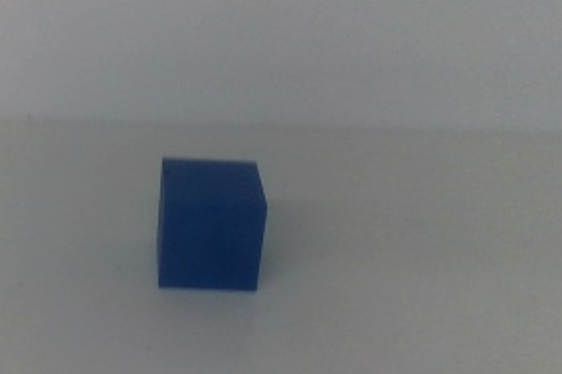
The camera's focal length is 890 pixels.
What's the depth of the blue cube located at (210, 226) in this frame, in inches? Round it. Answer: about 17 inches
I'd like to know the width of the blue cube located at (210, 226). [inches] Round it. Answer: about 2 inches
